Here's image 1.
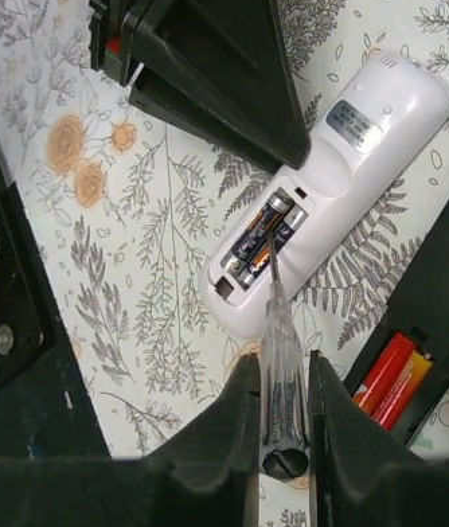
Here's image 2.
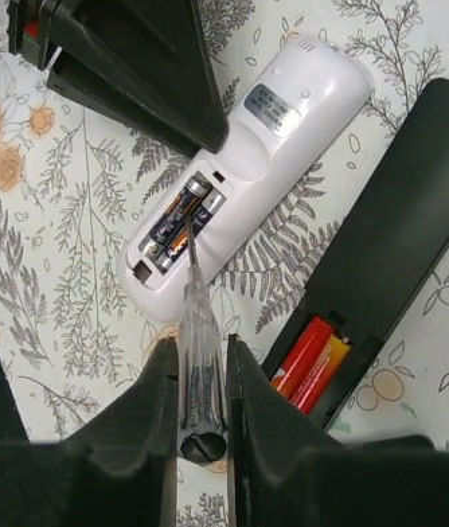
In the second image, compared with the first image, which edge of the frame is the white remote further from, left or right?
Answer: right
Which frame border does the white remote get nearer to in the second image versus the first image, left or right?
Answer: left
